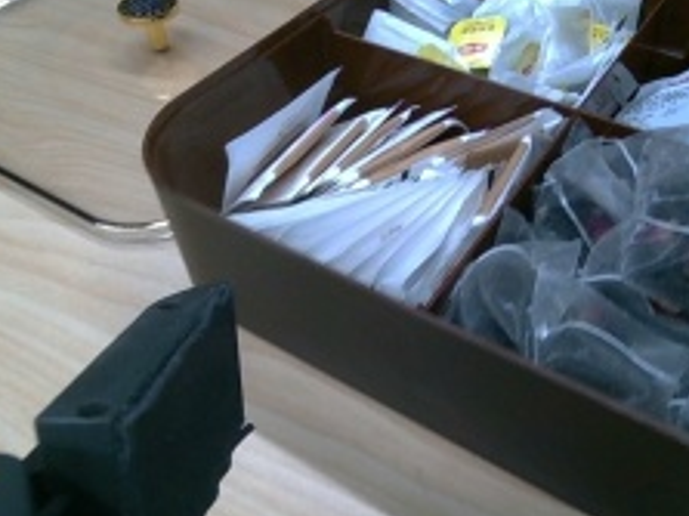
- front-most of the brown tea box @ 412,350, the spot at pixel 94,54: the brown tea box @ 412,350
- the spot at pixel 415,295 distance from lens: 21 centimetres
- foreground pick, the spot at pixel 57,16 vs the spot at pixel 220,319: the spot at pixel 220,319
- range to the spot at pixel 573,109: 26 centimetres
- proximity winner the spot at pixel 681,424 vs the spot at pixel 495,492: the spot at pixel 681,424
